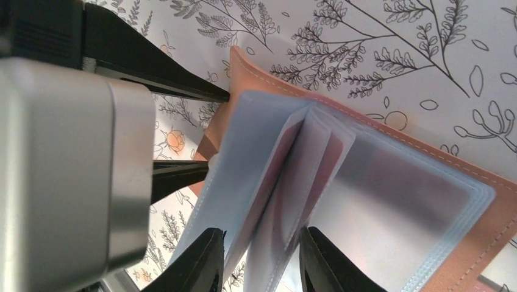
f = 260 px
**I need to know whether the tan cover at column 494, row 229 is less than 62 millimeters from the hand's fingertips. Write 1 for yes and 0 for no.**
0

